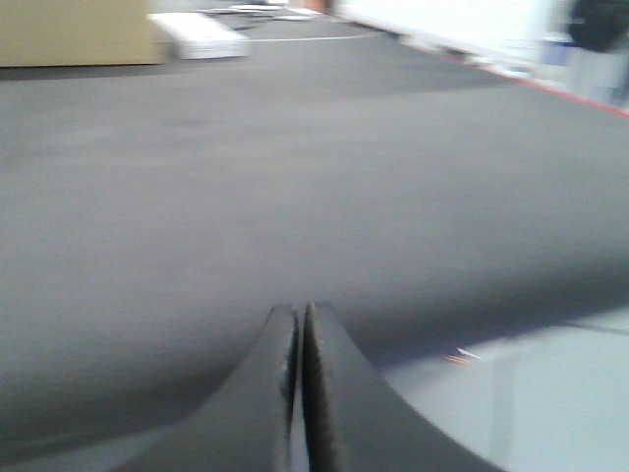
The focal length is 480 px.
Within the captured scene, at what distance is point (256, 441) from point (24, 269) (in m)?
0.440

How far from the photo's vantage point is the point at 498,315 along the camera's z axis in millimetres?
427

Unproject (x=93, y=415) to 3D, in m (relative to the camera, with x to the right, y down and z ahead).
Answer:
(-0.142, 0.138, 0.334)

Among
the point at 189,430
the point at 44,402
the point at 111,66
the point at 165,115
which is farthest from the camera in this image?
the point at 111,66

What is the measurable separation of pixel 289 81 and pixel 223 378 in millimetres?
843

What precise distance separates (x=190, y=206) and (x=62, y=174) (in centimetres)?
19.3

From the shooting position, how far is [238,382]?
8.2cm

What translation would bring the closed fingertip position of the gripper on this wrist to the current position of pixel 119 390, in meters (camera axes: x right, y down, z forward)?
(-0.128, 0.094, 0.221)

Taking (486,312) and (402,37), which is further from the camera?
(402,37)

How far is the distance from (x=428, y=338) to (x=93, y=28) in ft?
3.576

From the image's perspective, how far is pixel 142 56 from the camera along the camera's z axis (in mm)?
1199

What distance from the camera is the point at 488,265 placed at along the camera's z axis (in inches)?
18.14

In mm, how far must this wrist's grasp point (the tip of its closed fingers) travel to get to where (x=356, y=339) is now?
275

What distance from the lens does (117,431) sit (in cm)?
33.6

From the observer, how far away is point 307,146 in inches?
28.32

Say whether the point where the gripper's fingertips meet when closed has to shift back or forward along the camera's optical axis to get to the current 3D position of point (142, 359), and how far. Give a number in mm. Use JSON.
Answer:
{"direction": "forward", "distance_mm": 235}

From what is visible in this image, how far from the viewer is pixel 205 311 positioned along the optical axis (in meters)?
0.392

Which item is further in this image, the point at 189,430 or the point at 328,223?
the point at 328,223

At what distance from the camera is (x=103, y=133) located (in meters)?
0.752

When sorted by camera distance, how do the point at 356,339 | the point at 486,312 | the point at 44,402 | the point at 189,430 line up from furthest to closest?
the point at 486,312 > the point at 356,339 > the point at 44,402 > the point at 189,430

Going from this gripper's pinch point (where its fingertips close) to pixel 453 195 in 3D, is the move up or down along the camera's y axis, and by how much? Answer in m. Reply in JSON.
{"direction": "up", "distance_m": 0.052}

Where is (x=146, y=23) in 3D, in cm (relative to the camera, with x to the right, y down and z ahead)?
(-37.2, -45.2, 116.8)

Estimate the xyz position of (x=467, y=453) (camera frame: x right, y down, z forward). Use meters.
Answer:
(0.021, 0.031, 0.063)

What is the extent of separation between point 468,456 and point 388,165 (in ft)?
2.003

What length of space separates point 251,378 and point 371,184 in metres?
0.530

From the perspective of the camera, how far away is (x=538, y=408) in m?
1.094

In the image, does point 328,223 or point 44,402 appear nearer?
point 44,402
